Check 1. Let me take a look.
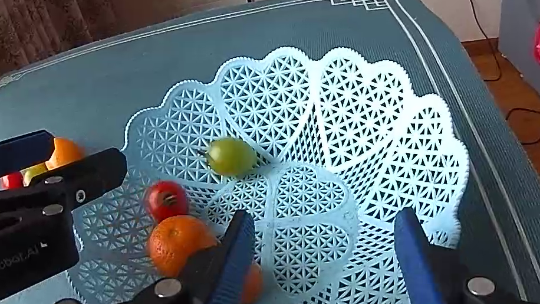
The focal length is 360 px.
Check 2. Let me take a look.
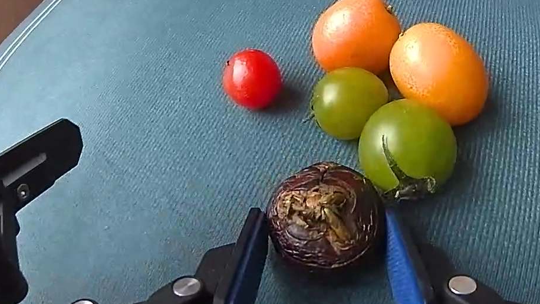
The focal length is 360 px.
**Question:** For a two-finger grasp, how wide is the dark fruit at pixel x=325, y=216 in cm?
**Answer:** around 4 cm

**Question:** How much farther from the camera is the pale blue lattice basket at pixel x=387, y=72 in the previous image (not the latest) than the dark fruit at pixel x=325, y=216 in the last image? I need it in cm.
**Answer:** 11 cm

